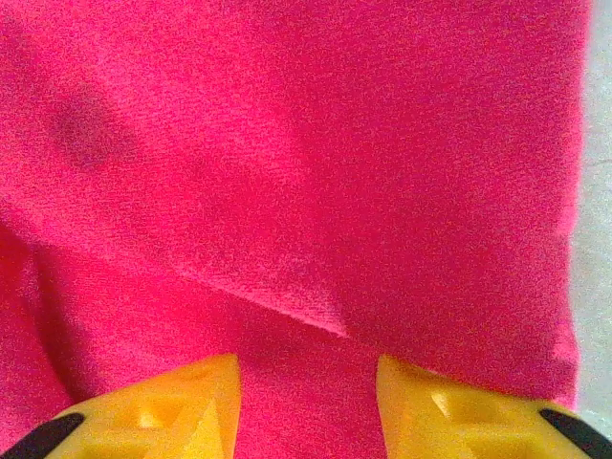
Distance of the cloth at 278,306 from the lens? No need to be exact. 9 centimeters
Find the distance between the cloth at 278,306 and point 334,110. No need to be exact. 4 centimeters
How far from the camera would you say point 334,110 is? No need to be exact. 7 centimeters
is the camera less than 10 centimeters away from point 205,211
Return a boolean. True
In this picture, how far from the camera is point 138,171? No need to be exact. 8 centimeters
